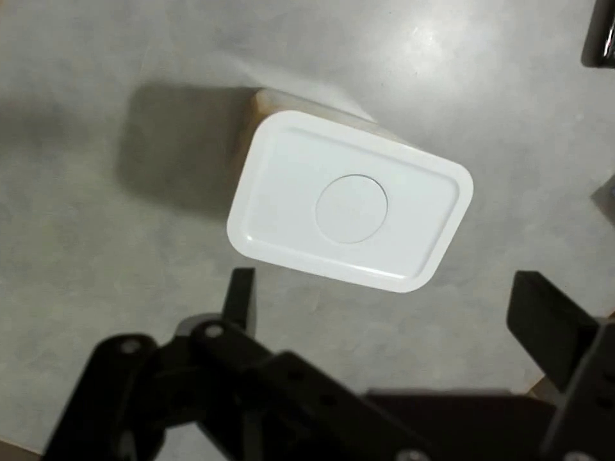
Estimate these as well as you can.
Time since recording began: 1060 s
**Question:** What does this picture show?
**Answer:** A rectangular container with a white lid sits on a mottled grey surface, with black gripper jaws at the bottom of the view.

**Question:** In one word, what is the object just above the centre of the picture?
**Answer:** Container

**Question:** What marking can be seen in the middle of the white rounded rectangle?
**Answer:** It has a thin circular outline in its middle.

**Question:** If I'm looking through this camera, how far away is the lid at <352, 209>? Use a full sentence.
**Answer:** The lid at <352, 209> is at a depth of 0.319 m.

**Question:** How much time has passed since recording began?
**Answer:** 1060 s

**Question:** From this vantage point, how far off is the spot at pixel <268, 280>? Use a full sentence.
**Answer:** Seen from the camera, the spot at pixel <268, 280> lies at a depth of 0.525 m.

